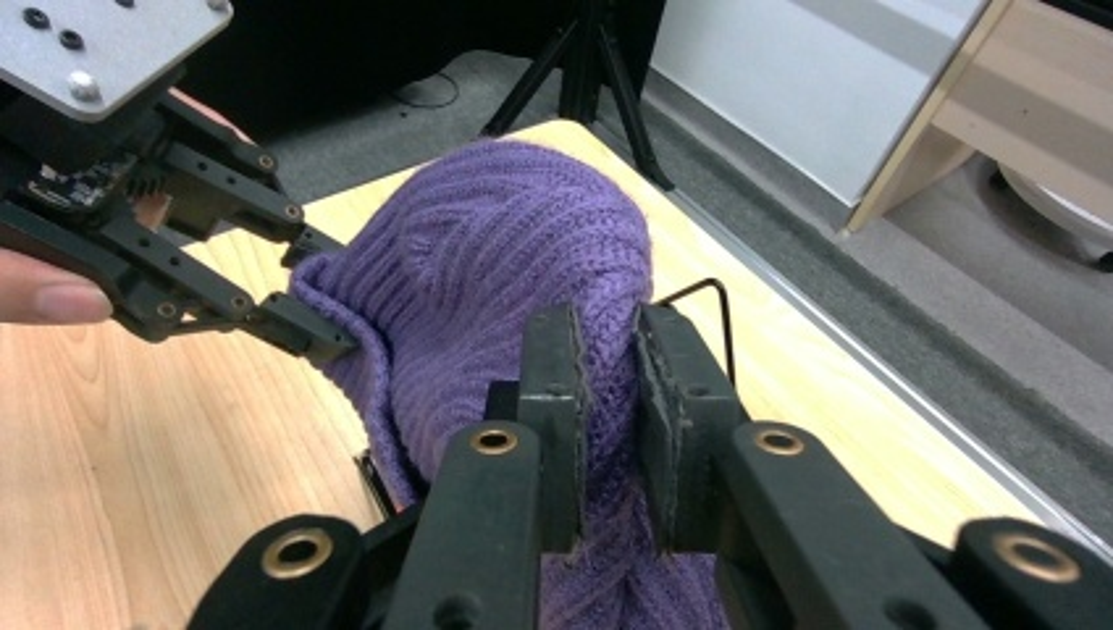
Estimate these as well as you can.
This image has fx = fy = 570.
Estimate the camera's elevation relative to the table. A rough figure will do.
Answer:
It's 350 millimetres up.
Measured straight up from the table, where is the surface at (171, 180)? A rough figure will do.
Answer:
Its height is 207 millimetres.
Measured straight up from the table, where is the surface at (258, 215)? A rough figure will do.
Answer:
Its height is 189 millimetres.
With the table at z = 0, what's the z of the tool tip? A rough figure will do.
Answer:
I'd estimate 258 millimetres.
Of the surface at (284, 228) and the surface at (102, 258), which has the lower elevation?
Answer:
It's the surface at (284, 228).
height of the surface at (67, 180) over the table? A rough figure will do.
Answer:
Its height is 231 millimetres.
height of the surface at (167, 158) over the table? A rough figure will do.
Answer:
It's 216 millimetres up.
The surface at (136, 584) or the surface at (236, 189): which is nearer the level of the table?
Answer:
It's the surface at (136, 584).
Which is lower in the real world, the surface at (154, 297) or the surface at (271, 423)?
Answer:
It's the surface at (271, 423).
